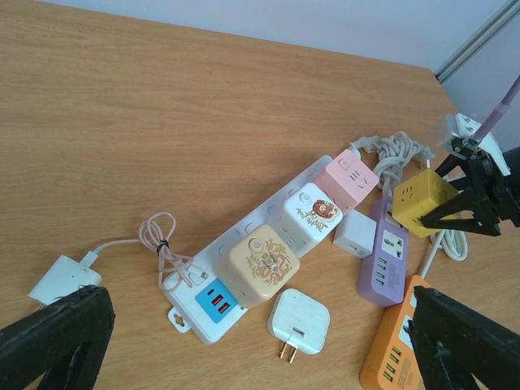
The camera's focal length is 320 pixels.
- Suppose a calibration error shifted a marker from the purple power strip to the white adapter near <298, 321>. In which direction is the shift, right or left?
- left
- To slide the yellow socket cube near <425, 191> away from the centre of the photo, which side of it should you push on, right or left?
- left
- Turn the picture upside down. Is the purple power strip now to the left or right of the white plug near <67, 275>?
- left
- In the picture, if the yellow socket cube near <425, 191> slid a little to the right, would the sideways gap between the yellow socket cube near <425, 191> and the white adapter widen?
- yes
- Sweeping across the picture rightward, which of the beige cube near <261, 263> or the white plug gets touched first?
- the white plug
- Sweeping upward from the bottom border of the picture, would the beige cube near <261, 263> be reached before the yellow socket cube near <425, 191>?
- yes
